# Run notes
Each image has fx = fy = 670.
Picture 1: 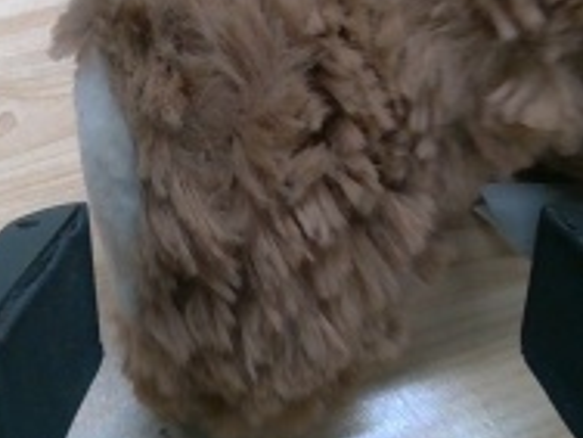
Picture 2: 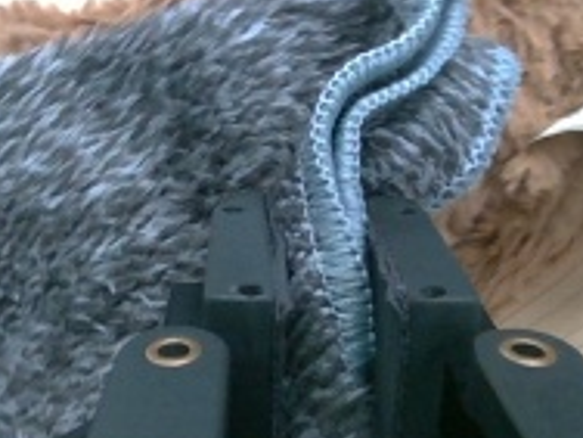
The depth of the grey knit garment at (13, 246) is 11.1 cm.
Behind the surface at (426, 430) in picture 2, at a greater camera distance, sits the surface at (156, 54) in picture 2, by 3.8 cm.
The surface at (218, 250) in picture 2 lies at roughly 9.3 cm from the camera.
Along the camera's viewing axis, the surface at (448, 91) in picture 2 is 12.3 cm out.
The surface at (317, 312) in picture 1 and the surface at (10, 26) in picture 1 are 14.0 cm apart.
